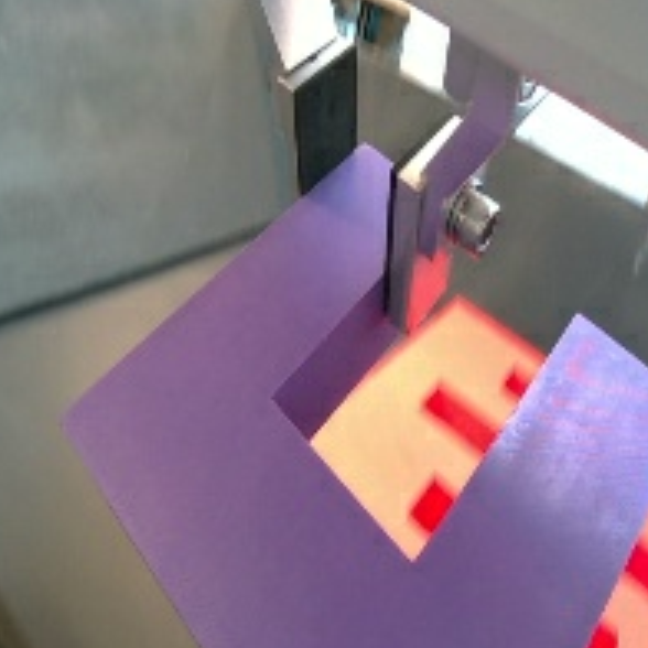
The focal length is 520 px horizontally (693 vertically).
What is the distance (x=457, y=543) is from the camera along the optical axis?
92 mm

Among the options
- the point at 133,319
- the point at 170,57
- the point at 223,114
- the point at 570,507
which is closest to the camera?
the point at 570,507

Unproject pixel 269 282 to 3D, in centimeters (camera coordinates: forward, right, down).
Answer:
(12.3, -1.3, -0.7)

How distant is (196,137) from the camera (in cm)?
51.0

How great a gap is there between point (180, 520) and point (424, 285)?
68mm

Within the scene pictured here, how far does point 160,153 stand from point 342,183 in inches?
14.92

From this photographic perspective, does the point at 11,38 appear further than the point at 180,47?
No

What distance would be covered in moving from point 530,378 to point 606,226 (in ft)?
0.471

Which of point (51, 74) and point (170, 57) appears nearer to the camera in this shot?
point (51, 74)

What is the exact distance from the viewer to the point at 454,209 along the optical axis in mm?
112

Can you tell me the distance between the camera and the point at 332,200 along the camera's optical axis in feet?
0.449

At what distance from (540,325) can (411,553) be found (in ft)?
0.947

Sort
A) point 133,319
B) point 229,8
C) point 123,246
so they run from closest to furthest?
point 133,319 < point 123,246 < point 229,8

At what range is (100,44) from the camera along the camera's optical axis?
457 mm

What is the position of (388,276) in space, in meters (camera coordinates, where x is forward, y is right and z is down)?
(0.124, 0.016, -0.009)

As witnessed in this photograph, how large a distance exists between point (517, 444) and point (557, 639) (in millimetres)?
28

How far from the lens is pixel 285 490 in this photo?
98mm

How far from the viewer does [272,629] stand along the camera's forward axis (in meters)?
0.086

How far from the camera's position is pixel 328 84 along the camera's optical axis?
0.419ft

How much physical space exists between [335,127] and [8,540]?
231 millimetres

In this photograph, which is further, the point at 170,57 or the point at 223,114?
the point at 223,114

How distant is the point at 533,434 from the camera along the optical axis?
0.102m

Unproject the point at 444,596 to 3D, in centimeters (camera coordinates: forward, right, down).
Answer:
(8.8, 2.1, 3.6)
